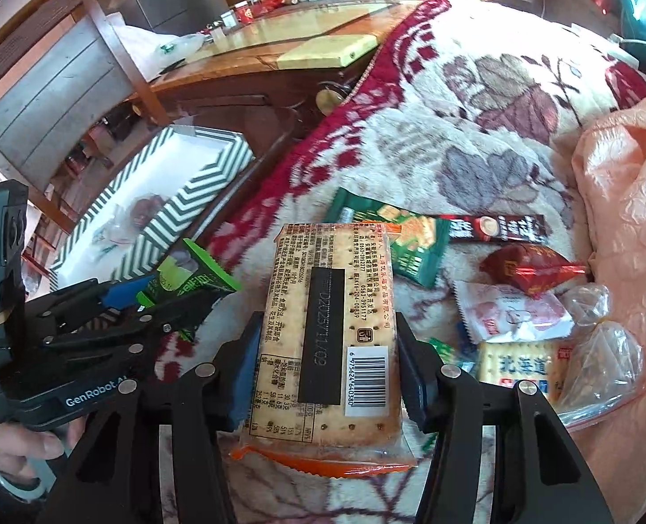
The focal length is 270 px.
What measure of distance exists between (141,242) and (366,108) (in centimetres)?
30.6

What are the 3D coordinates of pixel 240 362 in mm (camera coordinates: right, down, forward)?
(-28, 34, 84)

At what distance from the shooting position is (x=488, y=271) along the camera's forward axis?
0.18m

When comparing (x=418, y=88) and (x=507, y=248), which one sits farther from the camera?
(x=418, y=88)

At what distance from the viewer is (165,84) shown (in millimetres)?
749

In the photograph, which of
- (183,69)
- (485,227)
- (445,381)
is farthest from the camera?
(183,69)

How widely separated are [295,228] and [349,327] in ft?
0.20

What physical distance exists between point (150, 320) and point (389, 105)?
0.36 meters

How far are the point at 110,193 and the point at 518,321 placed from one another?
1.696 ft

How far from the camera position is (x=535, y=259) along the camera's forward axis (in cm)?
12.1

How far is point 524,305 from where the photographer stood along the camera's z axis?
5.18 inches

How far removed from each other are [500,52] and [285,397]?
44.2 centimetres

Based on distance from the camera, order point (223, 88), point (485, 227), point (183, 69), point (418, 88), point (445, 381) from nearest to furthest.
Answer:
point (445, 381), point (485, 227), point (418, 88), point (223, 88), point (183, 69)

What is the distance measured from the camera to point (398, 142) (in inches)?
10.24

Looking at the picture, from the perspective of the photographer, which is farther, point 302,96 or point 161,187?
point 302,96

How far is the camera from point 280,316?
0.11m

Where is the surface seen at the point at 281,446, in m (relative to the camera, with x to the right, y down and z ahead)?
(-0.015, 0.065, 0.080)

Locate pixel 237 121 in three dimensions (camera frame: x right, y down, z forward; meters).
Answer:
(-0.130, -0.210, 0.358)

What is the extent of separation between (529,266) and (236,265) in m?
0.22

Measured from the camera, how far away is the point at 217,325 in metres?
0.21

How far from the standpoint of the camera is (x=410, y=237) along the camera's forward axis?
0.611 feet

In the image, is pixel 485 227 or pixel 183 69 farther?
pixel 183 69

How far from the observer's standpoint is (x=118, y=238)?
247mm
